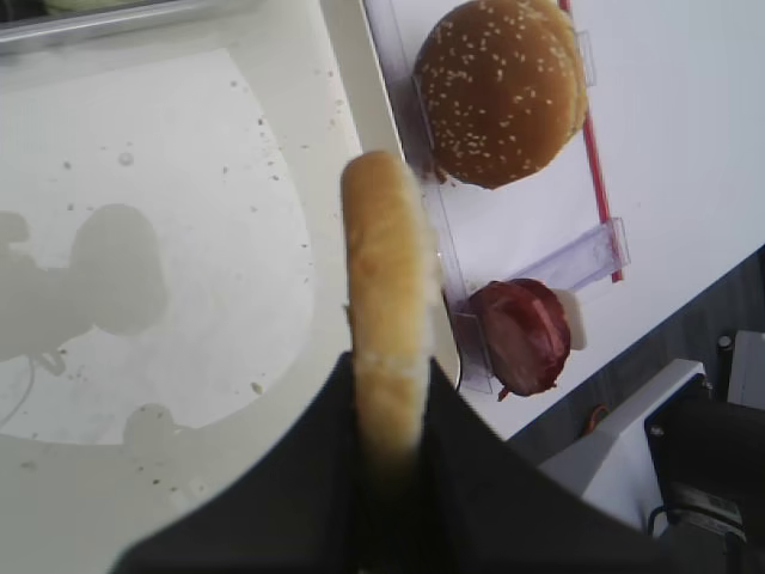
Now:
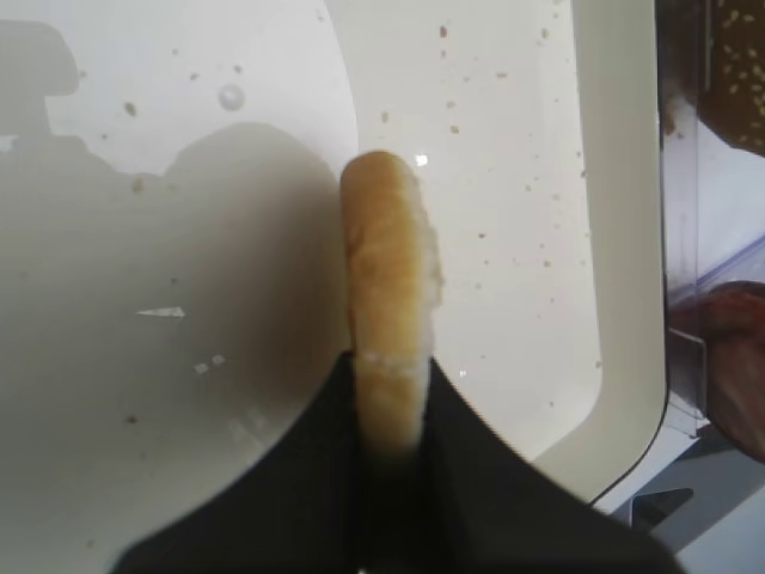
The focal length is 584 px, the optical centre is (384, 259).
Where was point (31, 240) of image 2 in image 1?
[9, 235]
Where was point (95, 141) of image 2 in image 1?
[46, 182]
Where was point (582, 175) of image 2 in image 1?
hidden
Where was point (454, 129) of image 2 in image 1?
[276, 178]
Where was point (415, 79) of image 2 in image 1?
[244, 149]
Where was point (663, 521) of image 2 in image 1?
hidden
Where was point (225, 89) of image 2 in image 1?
[122, 154]
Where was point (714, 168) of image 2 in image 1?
[488, 208]
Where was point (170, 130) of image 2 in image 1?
[89, 176]
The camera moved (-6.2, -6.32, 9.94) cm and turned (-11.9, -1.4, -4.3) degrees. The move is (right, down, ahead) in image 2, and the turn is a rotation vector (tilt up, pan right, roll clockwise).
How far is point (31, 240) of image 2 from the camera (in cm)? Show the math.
Same point in image 1: (9, 235)
Lens distortion: small
With the camera's turn undone = (9, 235) rotated by (11.9, 1.4, 4.3) degrees = (23, 84)
Disparity in y = 84 - 240 = -156 px
Pixels from centre = 84 - 259 = -175 px
Depth = (focal length * move down - pixels from centre * move ahead) / disparity = (584 * (-6.32) - (-175) * 9.94) / (-156) = (-3690.88 - (-1739.5)) / (-156) = -1951.38 / (-156) = 12.5 cm
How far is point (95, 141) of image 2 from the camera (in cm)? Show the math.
Same point in image 1: (46, 182)
Lens distortion: small
With the camera's turn undone = (46, 182) rotated by (11.9, 1.4, 4.3) degrees = (58, 29)
Disparity in y = 29 - 141 = -112 px
Pixels from centre = 29 - 259 = -230 px
Depth = (focal length * move down - pixels from centre * move ahead) / disparity = (584 * (-6.32) - (-230) * 9.94) / (-112) = (-3690.88 - (-2286.2)) / (-112) = -1404.68 / (-112) = 12.5 cm
